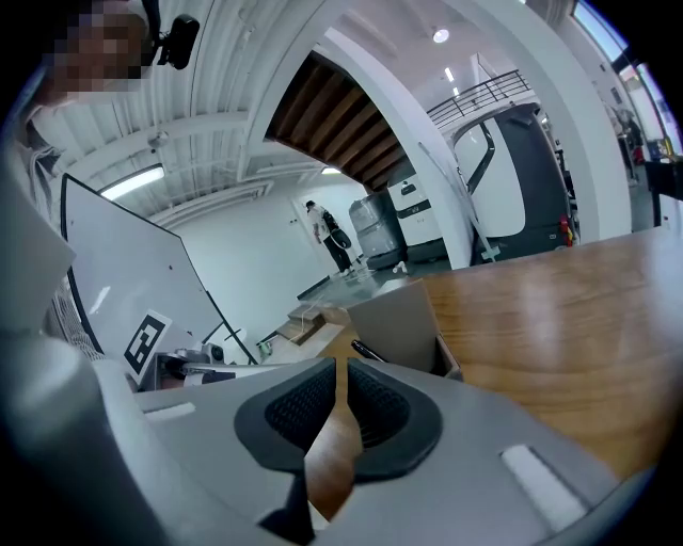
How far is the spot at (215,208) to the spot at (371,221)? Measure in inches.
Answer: 104.1 inches.
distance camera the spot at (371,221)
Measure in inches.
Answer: 85.0 inches.
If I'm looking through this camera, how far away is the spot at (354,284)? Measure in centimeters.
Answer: 236.7 centimeters.
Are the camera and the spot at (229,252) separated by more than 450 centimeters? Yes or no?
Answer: No.
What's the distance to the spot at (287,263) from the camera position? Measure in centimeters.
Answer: 310.6 centimeters.
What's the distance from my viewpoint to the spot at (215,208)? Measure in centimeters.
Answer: 226.4 centimeters.
